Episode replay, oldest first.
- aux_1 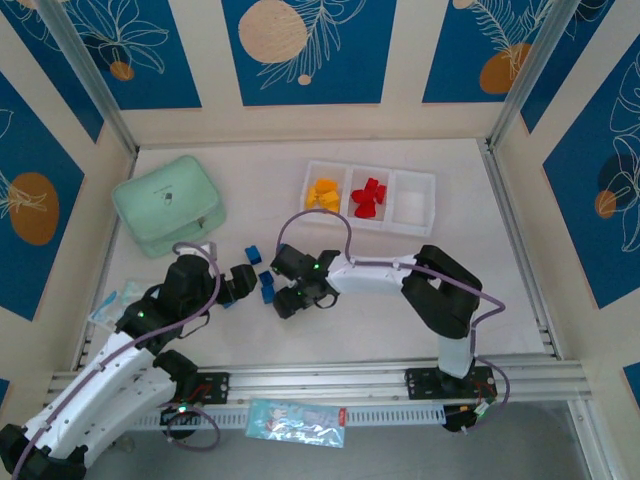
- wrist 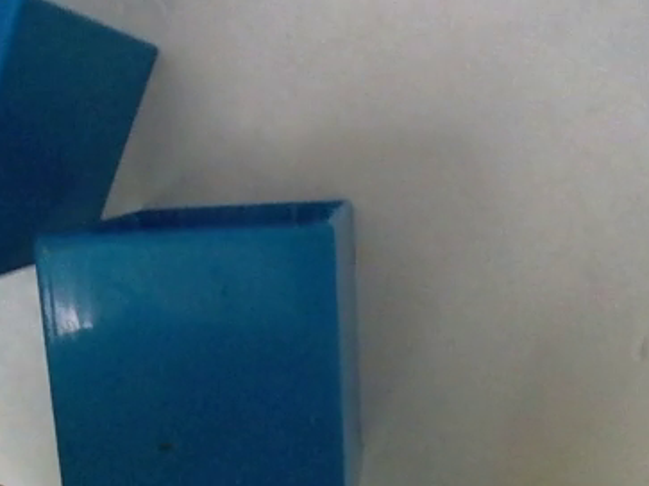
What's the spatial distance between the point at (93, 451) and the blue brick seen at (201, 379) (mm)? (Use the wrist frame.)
15
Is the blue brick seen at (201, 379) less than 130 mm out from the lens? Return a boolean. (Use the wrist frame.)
true
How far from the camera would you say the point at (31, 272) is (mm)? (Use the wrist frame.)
104
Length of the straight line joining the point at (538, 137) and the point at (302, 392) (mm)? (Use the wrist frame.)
48
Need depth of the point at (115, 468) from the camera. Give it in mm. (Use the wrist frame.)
73
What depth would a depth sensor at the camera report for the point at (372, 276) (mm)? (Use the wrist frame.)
99
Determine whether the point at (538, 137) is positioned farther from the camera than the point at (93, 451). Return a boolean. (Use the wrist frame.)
true
